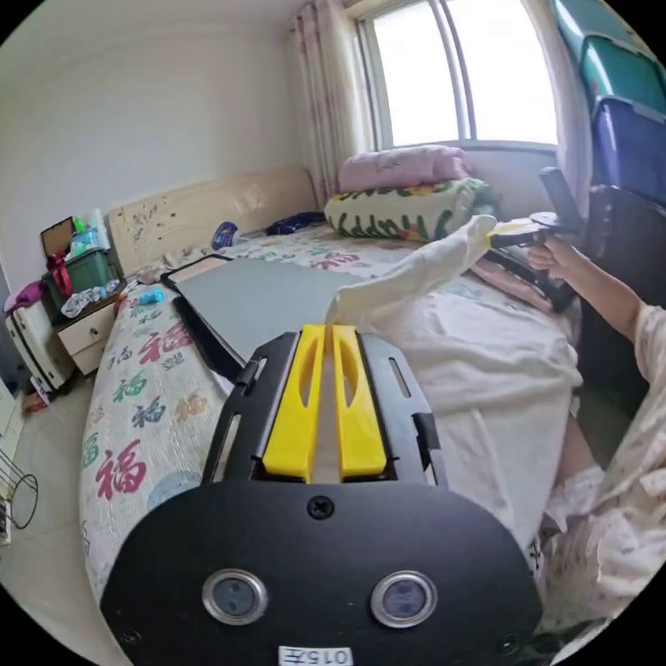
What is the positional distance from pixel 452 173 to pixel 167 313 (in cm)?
185.5

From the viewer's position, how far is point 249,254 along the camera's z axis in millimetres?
1773

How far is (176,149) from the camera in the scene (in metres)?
1.800

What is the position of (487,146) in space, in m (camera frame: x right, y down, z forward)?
(1.277, -1.492, 1.341)

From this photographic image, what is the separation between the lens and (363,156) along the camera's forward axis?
5.604 feet

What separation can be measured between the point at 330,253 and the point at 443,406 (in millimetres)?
1226

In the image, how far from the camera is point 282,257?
149.9cm

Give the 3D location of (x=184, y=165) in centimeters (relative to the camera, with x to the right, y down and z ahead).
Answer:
(-163.7, -183.2, 192.8)

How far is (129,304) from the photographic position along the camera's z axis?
126.3cm

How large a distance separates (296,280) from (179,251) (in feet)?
6.394

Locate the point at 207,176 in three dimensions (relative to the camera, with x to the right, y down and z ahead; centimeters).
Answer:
(-141.6, -175.6, 212.4)

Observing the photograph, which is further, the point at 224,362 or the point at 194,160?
the point at 194,160

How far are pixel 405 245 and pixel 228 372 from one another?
1.347 m

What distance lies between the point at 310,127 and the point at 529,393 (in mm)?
3225

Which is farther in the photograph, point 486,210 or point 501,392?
point 486,210

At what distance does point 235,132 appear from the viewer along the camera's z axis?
209.5 centimetres

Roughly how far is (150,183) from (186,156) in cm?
50.5

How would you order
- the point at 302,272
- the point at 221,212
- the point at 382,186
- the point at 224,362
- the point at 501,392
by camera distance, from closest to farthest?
1. the point at 501,392
2. the point at 224,362
3. the point at 302,272
4. the point at 382,186
5. the point at 221,212

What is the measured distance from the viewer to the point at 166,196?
1913 millimetres

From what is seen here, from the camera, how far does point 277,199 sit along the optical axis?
2703 mm

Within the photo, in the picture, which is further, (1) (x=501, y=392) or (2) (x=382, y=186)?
(2) (x=382, y=186)

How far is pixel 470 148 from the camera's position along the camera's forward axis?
4.800ft

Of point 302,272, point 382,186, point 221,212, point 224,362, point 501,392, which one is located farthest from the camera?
point 221,212
